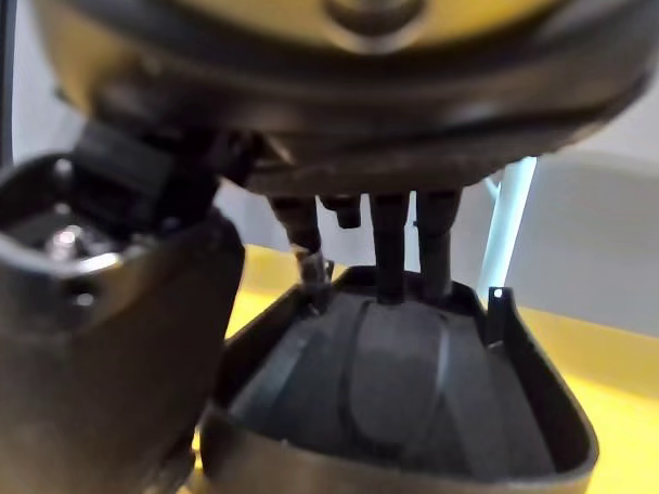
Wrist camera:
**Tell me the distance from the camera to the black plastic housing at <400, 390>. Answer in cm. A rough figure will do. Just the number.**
18

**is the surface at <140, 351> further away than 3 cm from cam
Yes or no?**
yes

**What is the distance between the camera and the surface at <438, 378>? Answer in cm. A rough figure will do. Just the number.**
19

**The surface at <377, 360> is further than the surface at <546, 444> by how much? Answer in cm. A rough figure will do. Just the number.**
7

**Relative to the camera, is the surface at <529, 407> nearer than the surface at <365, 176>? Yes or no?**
no

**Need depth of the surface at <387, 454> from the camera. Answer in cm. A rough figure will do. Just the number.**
14

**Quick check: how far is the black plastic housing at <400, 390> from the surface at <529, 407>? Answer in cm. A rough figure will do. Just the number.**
6

